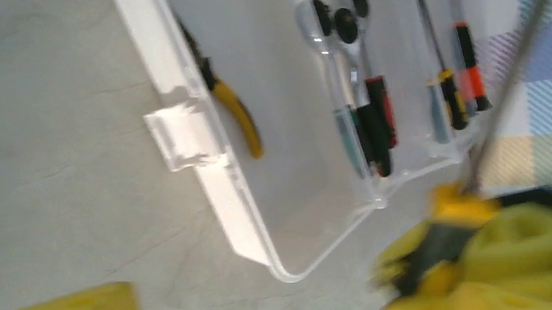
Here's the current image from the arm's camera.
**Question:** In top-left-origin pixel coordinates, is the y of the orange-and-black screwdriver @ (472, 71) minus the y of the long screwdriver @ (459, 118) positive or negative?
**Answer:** negative

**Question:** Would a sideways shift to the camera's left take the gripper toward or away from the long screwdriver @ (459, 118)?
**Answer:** away from

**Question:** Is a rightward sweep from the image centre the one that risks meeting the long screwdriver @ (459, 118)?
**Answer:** yes

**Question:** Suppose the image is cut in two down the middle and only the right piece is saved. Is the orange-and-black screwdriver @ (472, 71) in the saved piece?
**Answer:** yes

